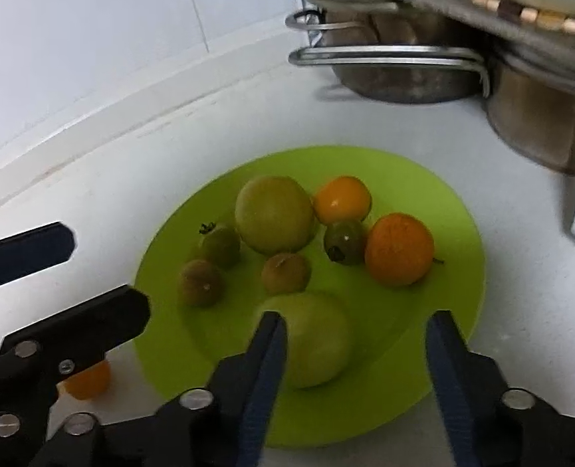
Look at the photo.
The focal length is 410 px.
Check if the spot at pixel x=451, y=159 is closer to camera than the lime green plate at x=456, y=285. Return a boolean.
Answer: False
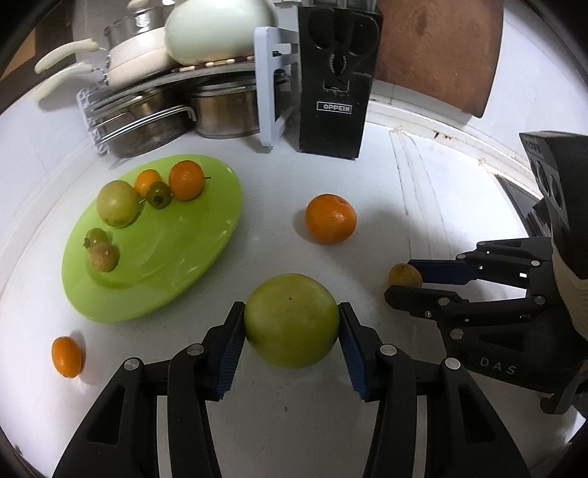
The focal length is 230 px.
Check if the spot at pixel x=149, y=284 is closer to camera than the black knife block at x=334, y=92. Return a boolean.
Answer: True
